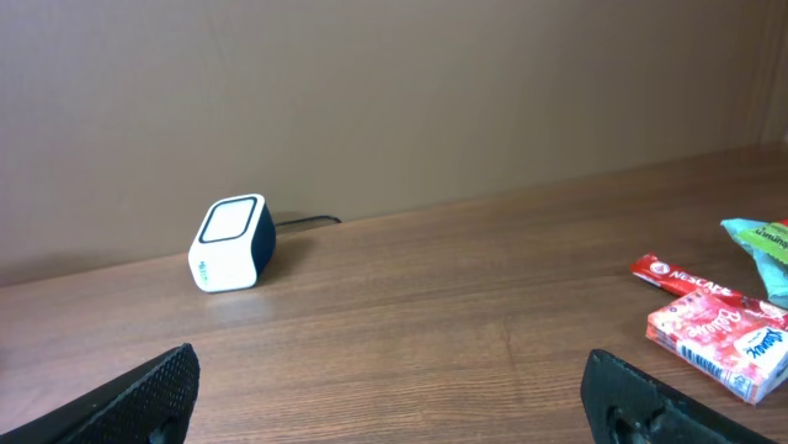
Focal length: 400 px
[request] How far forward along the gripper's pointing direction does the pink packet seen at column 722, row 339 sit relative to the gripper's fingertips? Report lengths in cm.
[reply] Approx. 14.5cm
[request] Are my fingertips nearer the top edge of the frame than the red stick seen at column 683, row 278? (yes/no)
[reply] No
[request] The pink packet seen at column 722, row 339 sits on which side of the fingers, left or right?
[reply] Right
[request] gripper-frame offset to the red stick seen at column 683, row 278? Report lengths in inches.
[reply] 10.1in right, 4.7in down, 8.9in forward
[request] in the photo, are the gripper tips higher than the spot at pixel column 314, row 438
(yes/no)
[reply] Yes
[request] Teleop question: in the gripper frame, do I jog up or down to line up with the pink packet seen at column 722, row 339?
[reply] Down
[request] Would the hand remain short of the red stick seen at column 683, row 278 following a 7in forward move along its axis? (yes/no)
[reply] Yes
